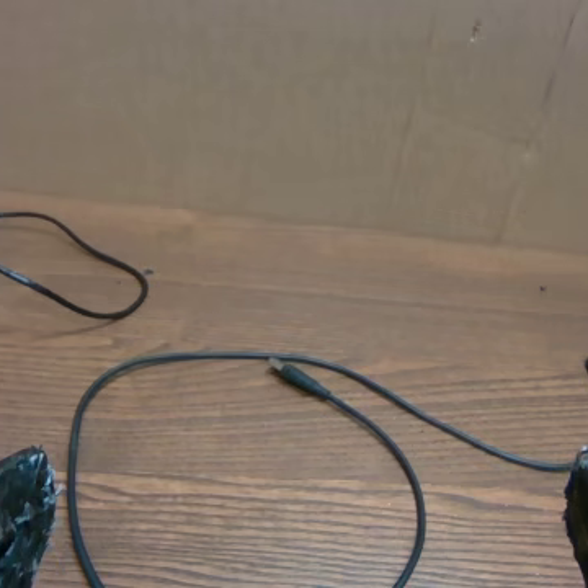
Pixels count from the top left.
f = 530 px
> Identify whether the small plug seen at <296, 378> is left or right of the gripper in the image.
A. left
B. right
A
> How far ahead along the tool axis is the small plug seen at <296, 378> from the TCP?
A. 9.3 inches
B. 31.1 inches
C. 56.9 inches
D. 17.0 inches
A
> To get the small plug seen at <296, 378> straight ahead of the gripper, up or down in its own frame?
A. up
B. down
B
